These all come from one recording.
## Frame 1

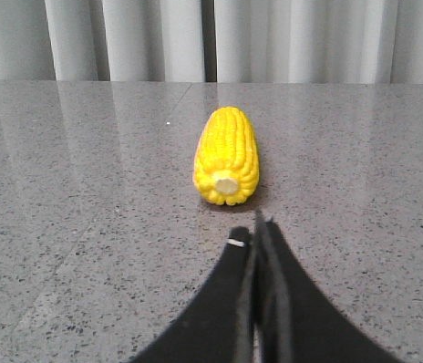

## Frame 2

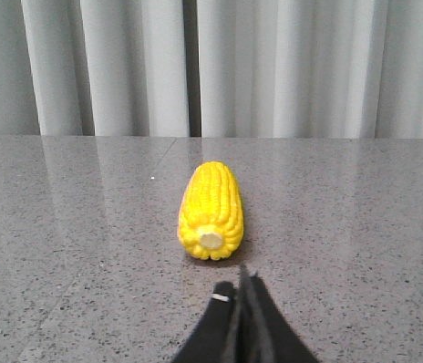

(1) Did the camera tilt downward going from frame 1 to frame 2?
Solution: No
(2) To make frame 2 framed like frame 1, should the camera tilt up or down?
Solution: Down
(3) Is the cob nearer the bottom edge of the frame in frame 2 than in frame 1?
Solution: Yes
